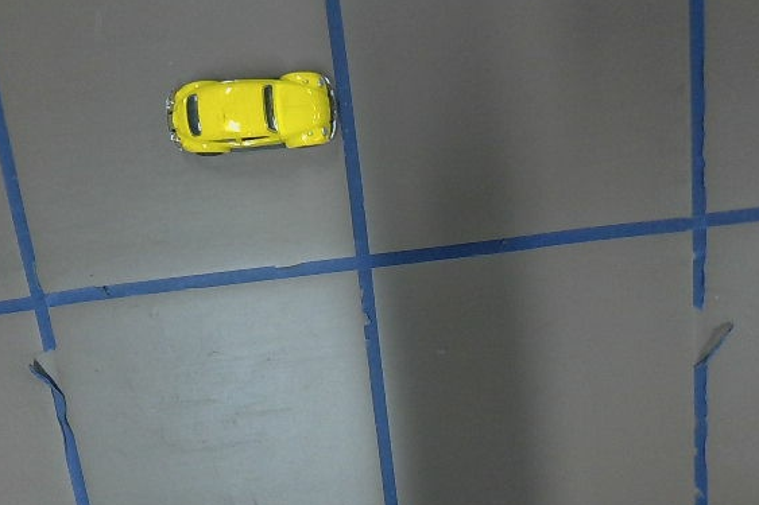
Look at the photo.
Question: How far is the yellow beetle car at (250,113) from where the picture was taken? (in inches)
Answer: I'd say 16.0 inches.

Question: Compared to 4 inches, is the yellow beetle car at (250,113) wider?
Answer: no

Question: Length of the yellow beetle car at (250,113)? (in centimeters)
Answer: Around 11.1 centimeters, longest side.

